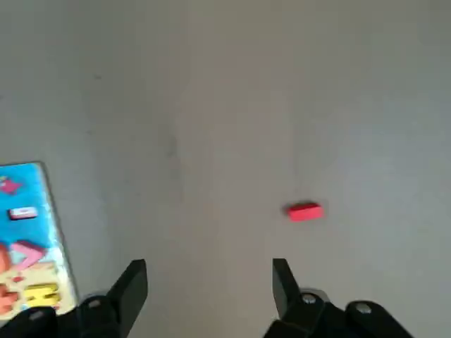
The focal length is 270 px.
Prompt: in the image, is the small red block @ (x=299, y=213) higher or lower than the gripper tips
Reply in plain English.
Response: In the image, the small red block @ (x=299, y=213) appears higher than the gripper tips.

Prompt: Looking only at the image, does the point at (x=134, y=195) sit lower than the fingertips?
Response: No.

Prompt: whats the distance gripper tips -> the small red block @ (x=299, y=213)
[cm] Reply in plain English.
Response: 14.4 cm from the fingertips.

